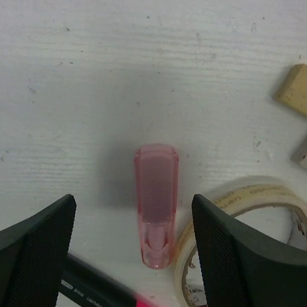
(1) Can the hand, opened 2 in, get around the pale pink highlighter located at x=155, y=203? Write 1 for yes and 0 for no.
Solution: 1
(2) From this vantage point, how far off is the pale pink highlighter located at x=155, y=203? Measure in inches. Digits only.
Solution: 6.6
